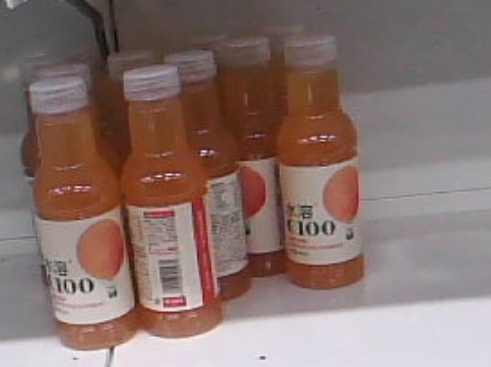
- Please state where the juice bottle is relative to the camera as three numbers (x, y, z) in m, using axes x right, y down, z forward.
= (0.104, -0.123, 0.686)
